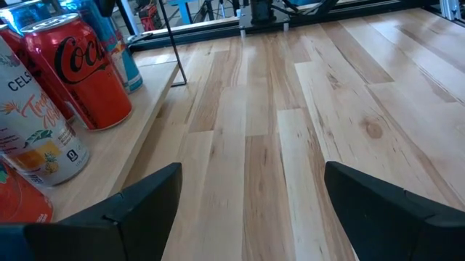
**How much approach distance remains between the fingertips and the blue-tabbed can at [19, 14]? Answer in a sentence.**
Only counting the approach direction, the blue-tabbed can at [19, 14] is forward of the fingertip plane by 0.223 metres.

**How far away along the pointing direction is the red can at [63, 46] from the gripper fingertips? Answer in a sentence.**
The fingertips would come level with the red can at [63, 46] after a forward move of 0.142 metres.

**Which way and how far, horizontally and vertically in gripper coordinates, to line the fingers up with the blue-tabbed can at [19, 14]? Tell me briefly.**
Move 0.275 metres left and 0.094 metres up.

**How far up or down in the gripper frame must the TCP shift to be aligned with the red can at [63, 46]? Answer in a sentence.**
Relative to where the jaws point in the wrist view, the red can at [63, 46] is 0.057 metres up.

